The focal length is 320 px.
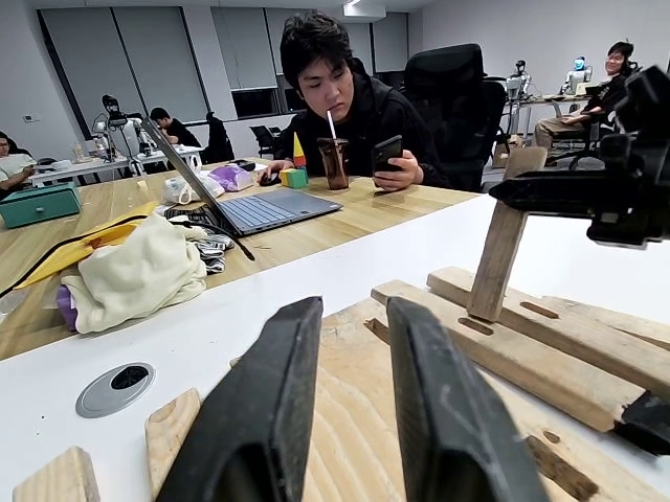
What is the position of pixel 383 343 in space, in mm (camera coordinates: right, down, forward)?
(32, 57, 255)

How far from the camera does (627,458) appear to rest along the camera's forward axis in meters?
0.177

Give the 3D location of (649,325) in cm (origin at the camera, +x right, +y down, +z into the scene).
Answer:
(23.9, 4.1, 24.6)

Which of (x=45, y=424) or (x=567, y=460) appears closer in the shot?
(x=567, y=460)

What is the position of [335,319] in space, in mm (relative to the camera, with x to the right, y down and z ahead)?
(-8, 42, 290)

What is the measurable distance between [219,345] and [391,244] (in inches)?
10.76

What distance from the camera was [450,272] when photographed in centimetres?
35.0

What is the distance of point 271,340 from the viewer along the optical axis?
71mm

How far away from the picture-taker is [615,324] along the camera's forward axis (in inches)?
9.90

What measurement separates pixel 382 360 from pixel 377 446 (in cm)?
6.7

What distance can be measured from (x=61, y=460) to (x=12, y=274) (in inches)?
21.61

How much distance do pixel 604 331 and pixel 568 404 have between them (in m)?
0.076

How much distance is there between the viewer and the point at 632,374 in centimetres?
20.5

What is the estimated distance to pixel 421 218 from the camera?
0.550m

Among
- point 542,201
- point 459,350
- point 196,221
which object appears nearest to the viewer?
point 459,350

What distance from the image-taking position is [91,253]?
362 millimetres

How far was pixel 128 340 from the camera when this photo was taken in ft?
1.080

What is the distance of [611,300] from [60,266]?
0.583 meters

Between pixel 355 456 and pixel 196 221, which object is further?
pixel 196 221

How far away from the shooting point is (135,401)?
0.256 meters

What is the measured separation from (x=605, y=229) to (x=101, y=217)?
101.9 centimetres

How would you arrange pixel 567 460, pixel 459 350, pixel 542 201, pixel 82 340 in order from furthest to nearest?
pixel 82 340, pixel 542 201, pixel 567 460, pixel 459 350

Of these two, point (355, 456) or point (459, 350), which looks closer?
point (459, 350)
